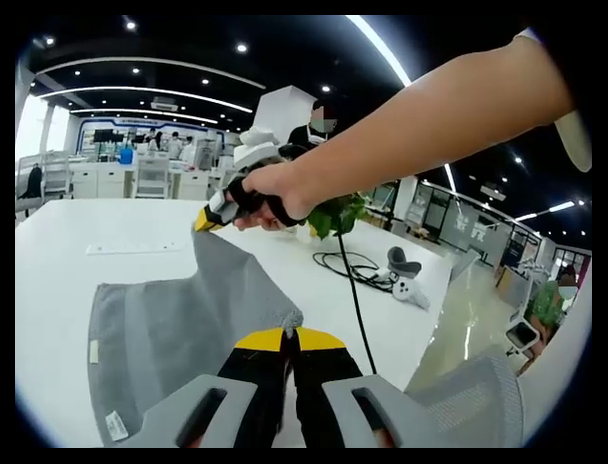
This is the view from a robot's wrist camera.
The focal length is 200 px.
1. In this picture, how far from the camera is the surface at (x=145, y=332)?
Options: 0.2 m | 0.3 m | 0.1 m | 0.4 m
0.2 m
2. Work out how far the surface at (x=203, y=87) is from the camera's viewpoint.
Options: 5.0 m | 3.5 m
3.5 m
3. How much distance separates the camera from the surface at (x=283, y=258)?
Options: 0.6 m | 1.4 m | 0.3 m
0.6 m
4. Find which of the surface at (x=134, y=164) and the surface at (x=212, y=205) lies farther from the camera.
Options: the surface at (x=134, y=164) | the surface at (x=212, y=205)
the surface at (x=134, y=164)
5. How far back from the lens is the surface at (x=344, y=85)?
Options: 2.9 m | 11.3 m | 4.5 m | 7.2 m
2.9 m
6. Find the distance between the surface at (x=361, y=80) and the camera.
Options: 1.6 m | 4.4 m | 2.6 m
2.6 m
